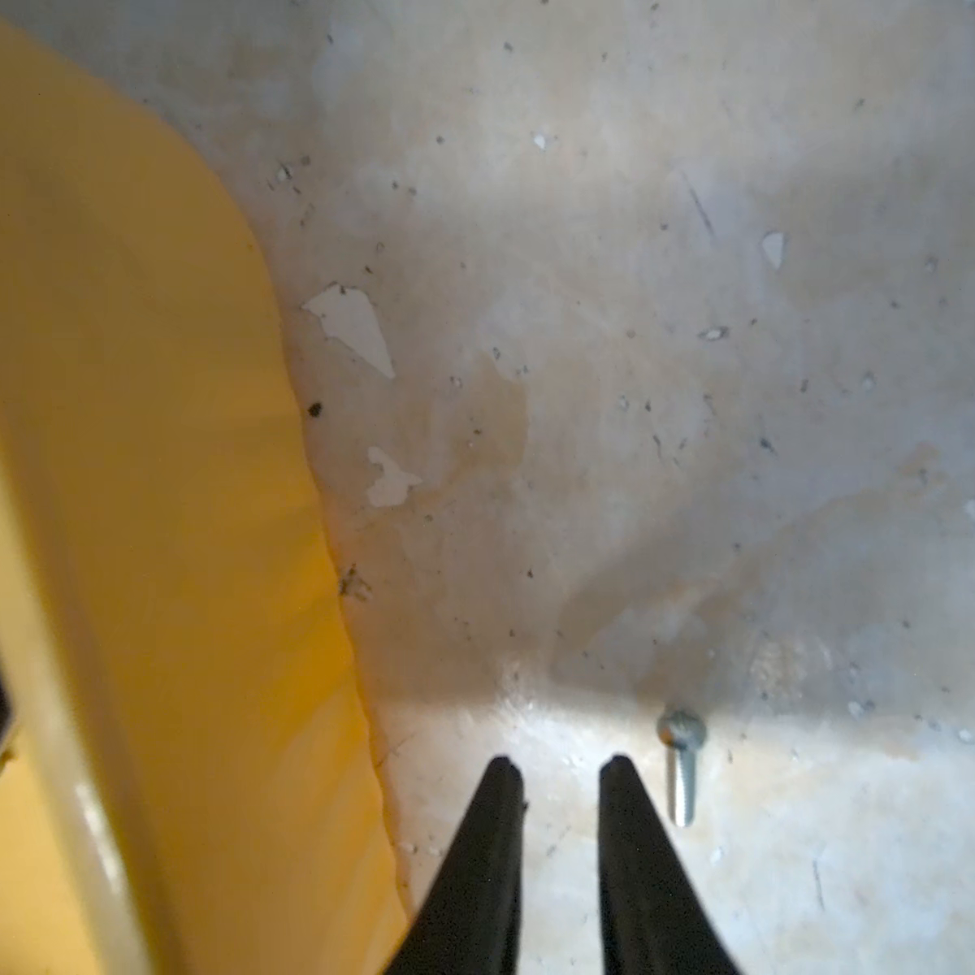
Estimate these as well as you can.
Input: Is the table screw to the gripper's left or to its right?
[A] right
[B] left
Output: A
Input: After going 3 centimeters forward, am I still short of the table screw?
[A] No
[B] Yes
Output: A
